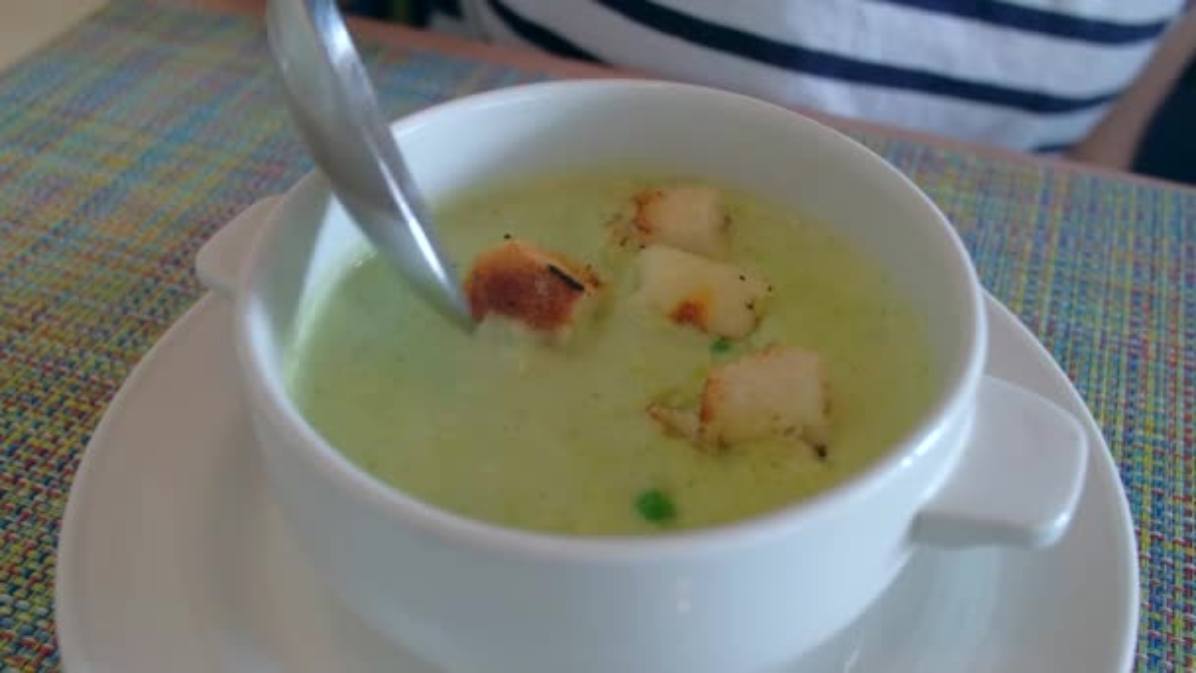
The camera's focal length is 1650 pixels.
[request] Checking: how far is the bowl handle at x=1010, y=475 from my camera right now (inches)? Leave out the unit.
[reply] 9.6
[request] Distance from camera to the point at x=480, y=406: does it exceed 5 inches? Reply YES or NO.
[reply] YES
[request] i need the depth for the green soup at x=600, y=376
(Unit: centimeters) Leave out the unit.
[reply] 28.2
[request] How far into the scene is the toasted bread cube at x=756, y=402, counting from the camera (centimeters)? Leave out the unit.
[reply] 26.4
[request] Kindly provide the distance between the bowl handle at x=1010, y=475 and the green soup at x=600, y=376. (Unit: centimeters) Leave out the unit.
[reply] 7.3
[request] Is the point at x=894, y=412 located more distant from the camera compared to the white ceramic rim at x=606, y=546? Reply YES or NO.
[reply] YES
